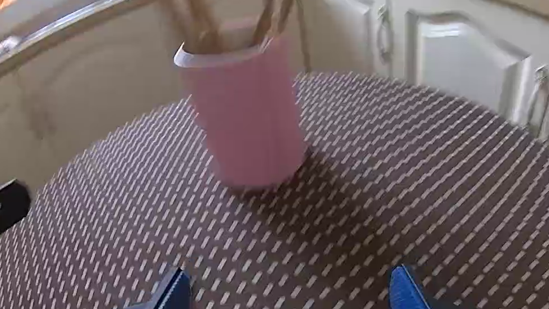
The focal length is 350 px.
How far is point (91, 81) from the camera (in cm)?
82.6
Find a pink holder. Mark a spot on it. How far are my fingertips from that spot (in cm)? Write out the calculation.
Where the fingertips would meet: at (293, 275), depth ≈ 12.9 cm
Pink holder: at (242, 93), depth ≈ 22.4 cm
Ahead = object depth − fingertip depth = 22.4 − 12.9 = 9.5 cm
Right of the fingertips ≈ -3.3 cm
Down from the fingertips ≈ -9.3 cm
Straight-line distance = √(ahead² + right² + down²) = √(9.5² + (-3.3)² + (-9.3)²) = 13.7 cm
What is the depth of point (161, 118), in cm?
39.0
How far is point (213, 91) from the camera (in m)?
0.223
